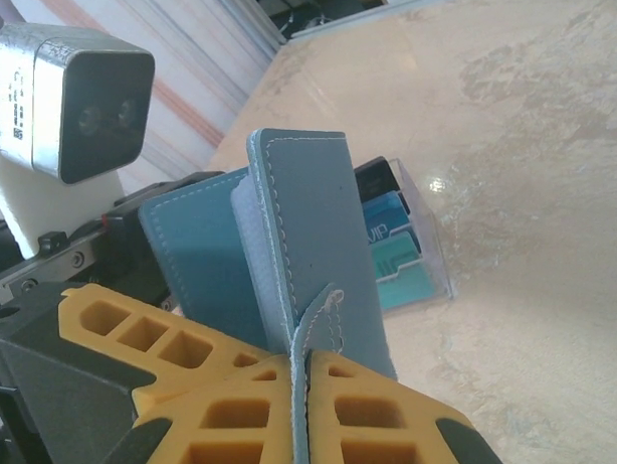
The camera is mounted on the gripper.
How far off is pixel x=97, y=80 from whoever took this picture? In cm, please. 12.4
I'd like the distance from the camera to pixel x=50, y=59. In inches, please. 4.5
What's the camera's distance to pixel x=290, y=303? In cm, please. 8.4
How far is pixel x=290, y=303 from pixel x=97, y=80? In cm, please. 9.8
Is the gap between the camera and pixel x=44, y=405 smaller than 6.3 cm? No
